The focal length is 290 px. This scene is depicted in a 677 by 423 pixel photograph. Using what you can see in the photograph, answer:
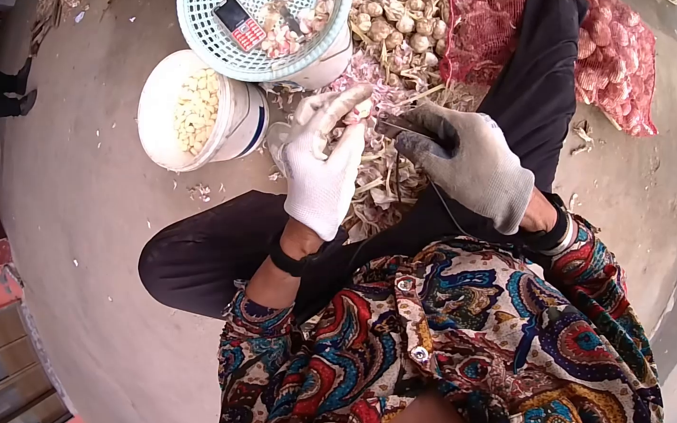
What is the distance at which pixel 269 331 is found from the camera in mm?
349

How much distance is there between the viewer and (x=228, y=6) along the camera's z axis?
1.476 feet

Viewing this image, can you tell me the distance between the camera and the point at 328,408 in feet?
0.661

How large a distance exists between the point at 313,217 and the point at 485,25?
25.35 inches

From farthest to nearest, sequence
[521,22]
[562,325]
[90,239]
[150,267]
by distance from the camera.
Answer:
1. [90,239]
2. [521,22]
3. [150,267]
4. [562,325]

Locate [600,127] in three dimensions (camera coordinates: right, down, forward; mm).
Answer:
(762, -222, 565)

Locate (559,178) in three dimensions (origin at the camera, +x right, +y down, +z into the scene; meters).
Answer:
(0.601, -0.075, 0.628)

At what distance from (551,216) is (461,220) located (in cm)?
21.1

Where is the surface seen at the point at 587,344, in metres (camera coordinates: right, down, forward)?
(0.190, 0.111, 0.147)

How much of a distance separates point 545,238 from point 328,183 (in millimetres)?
221

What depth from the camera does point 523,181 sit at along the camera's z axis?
21.7cm

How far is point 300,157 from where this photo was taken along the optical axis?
259 mm

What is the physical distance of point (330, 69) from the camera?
0.644 metres

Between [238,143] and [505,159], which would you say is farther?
[238,143]

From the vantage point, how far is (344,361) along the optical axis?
0.252 metres

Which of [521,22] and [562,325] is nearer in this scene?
[562,325]

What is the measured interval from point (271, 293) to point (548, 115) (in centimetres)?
51.8

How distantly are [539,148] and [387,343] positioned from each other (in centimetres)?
40.5

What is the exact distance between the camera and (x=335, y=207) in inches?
10.84

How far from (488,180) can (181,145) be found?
2.335ft

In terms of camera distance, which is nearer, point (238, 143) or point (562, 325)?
point (562, 325)

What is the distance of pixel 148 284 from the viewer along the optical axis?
37.8 cm

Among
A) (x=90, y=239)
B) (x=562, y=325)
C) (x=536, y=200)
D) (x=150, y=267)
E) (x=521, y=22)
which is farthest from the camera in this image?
(x=90, y=239)
